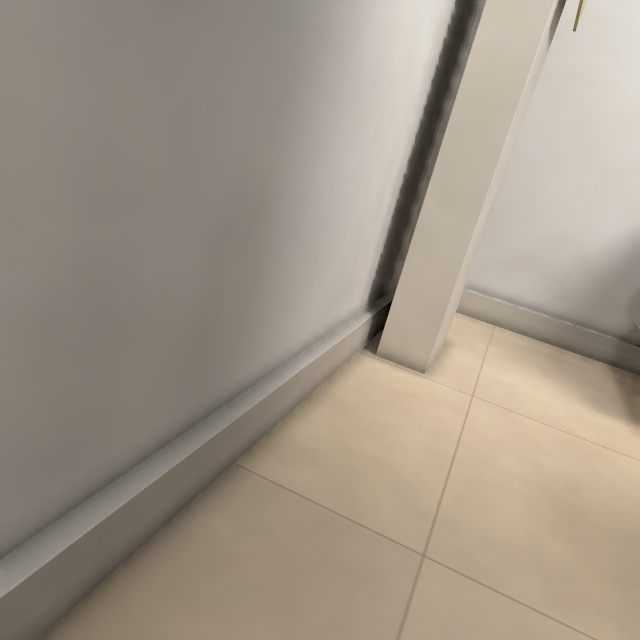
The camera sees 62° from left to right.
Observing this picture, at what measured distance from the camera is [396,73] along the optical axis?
934 millimetres

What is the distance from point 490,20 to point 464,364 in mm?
812

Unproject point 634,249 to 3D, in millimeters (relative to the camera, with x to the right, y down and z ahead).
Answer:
(1018, -228, 1712)

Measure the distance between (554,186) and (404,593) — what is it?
1526 mm

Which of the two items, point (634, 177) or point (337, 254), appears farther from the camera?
point (634, 177)

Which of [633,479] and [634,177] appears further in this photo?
[634,177]

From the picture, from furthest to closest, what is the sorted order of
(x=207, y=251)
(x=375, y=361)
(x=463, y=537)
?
(x=375, y=361) → (x=463, y=537) → (x=207, y=251)

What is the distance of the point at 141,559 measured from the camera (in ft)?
1.895

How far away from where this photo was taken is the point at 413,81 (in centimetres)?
104.9

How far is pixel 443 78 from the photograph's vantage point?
50.14 inches

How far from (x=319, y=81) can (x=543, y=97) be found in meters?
1.340

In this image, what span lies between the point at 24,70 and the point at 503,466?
36.52 inches

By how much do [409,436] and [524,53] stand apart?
2.612 feet

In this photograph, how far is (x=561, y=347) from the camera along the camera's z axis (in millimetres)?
1830

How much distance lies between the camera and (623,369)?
177.3 centimetres

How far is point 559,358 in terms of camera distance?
1.711 meters

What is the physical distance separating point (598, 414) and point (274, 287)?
39.18 inches

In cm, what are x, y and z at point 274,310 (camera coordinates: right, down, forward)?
(-6.8, -1.4, 79.4)

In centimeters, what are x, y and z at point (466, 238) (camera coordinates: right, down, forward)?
(32.8, -18.2, 118.4)

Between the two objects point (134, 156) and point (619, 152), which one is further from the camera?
point (619, 152)

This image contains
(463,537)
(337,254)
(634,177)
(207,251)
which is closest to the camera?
(207,251)

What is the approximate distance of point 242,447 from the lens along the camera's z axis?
2.571 feet

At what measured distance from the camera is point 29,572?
429 millimetres
